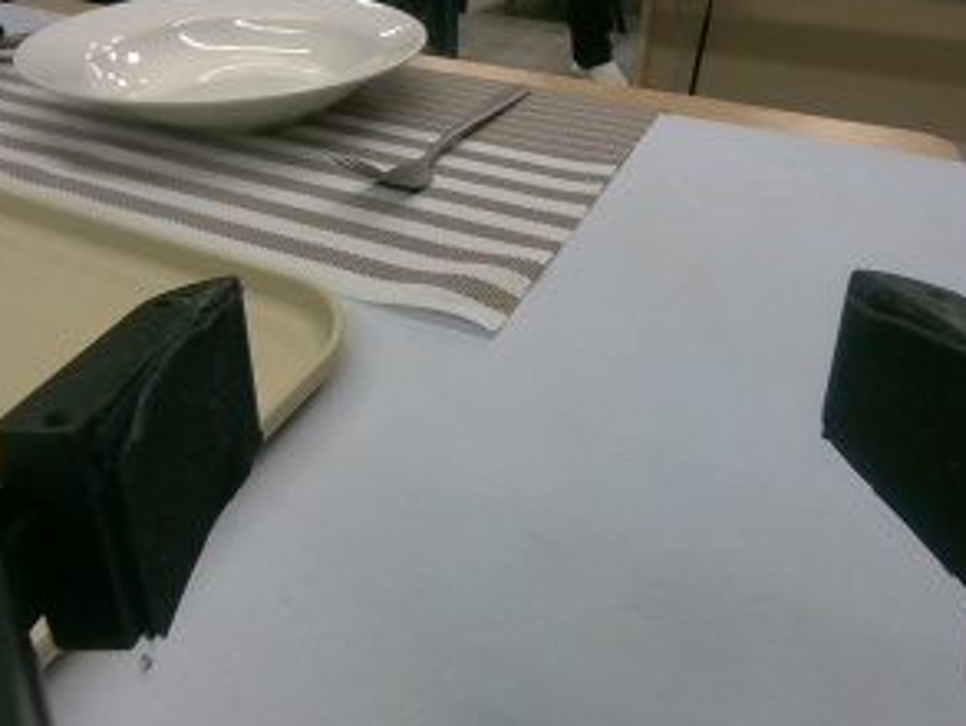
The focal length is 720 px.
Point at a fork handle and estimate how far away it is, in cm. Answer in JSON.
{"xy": [499, 103], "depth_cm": 41.4}
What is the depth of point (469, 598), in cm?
16.4
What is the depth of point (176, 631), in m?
0.155
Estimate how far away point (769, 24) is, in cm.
139.2
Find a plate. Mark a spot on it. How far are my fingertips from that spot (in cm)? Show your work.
Where the fingertips would meet: pixel (546, 371), depth ≈ 11.2 cm
Plate: pixel (232, 57), depth ≈ 44.8 cm
Forward = object depth − fingertip depth = 44.8 − 11.2 = 33.6 cm
Right of the fingertips ≈ -17.0 cm
Down from the fingertips ≈ -17.7 cm
Straight-line distance = √(forward² + right² + down²) = √(33.6² + (-17.0)² + (-17.7)²) = 41.6 cm
